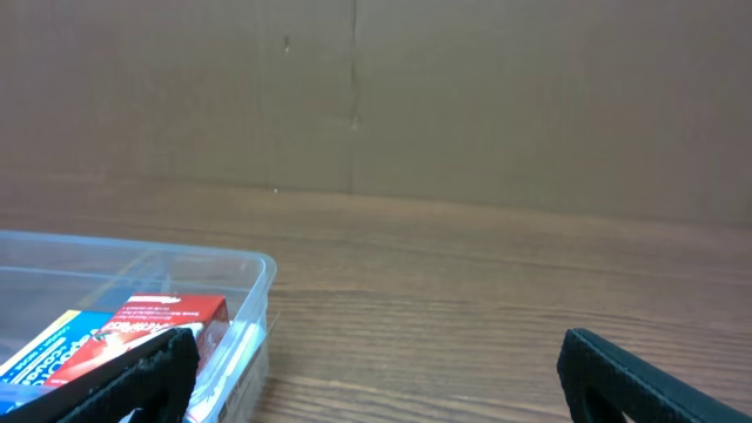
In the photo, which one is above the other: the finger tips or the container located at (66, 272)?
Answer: The container located at (66, 272).
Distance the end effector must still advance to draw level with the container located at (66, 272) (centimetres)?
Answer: Roughly 18.5 cm.
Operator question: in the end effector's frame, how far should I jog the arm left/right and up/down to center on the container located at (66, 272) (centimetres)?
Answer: 25.1 cm to the left; 10.3 cm down.
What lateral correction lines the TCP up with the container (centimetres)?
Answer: 25.1 cm to the left.
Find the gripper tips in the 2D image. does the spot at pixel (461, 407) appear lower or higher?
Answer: Lower.
